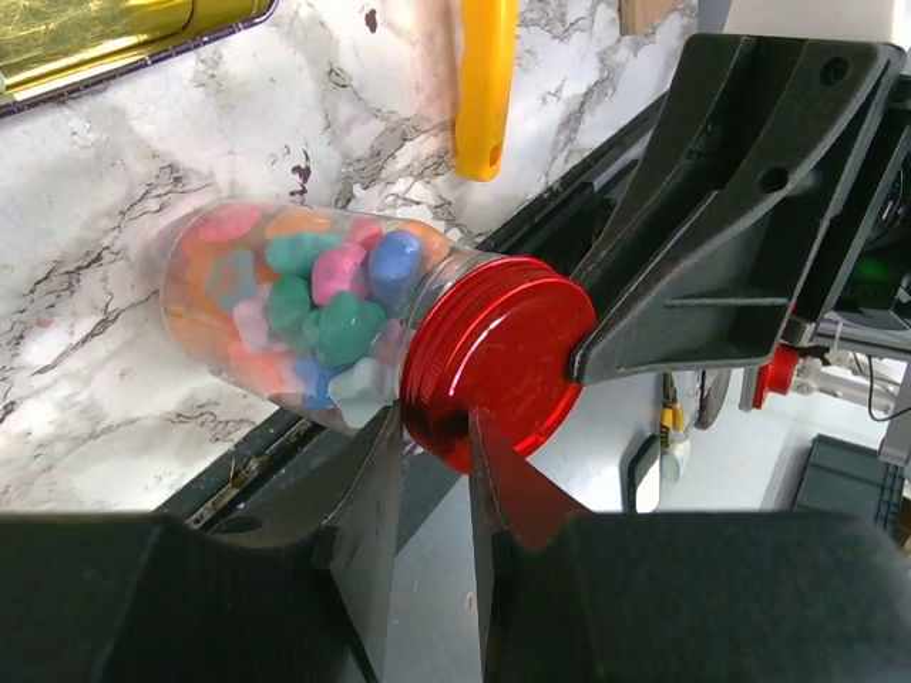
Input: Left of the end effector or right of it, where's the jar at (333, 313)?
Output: left
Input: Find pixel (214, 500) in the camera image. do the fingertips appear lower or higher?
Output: higher
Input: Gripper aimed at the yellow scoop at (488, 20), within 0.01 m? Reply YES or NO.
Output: NO
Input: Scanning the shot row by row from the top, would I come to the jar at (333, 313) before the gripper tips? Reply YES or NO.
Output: YES
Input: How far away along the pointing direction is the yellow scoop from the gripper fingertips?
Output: approx. 0.214 m
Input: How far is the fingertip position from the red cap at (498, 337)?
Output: approx. 0.028 m
